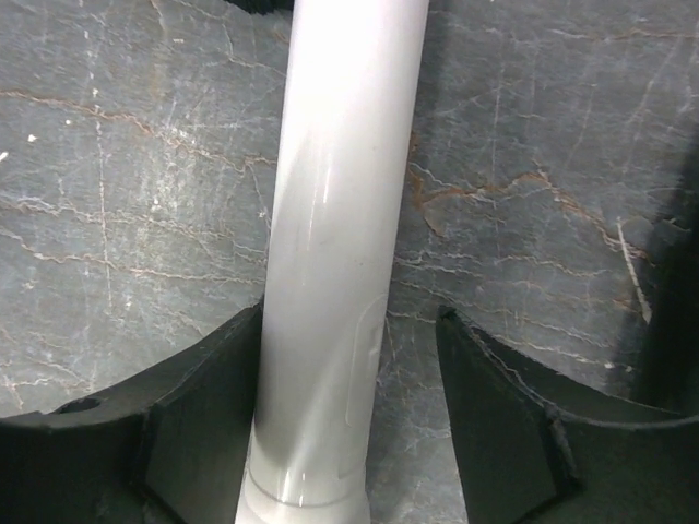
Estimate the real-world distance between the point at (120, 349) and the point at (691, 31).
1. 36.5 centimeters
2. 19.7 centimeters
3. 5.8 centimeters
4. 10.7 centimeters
2.
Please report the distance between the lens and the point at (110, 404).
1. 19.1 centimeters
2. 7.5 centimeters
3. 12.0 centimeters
2.
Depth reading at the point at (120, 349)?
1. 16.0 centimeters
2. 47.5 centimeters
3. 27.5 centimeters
1.
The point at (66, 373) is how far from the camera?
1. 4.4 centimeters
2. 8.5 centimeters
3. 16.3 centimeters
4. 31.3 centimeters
3.
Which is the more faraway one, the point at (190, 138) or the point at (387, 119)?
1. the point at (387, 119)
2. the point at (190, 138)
2.
